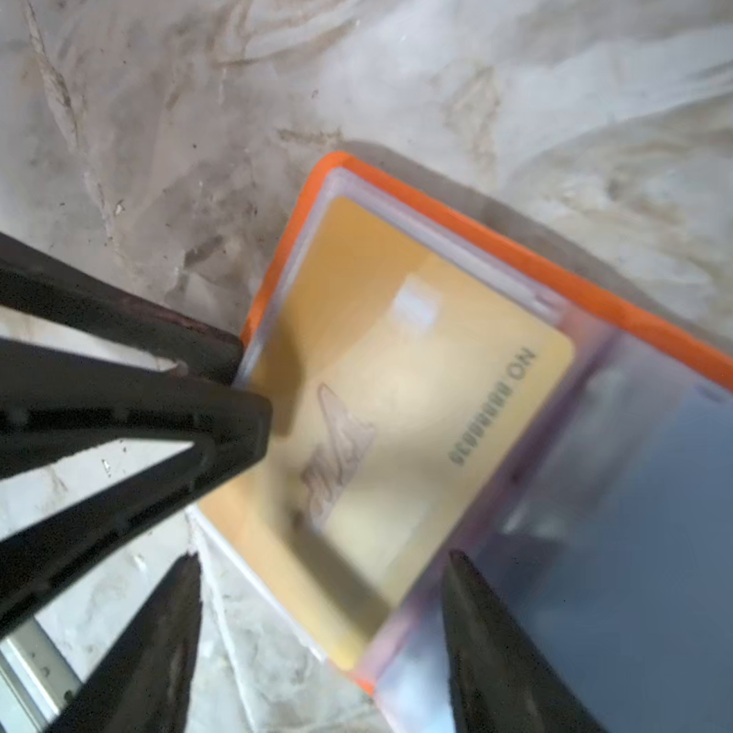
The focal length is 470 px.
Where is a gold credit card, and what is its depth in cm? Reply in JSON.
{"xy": [407, 371], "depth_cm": 9.4}
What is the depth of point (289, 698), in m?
0.130
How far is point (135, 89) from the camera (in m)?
0.141
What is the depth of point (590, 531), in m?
0.083
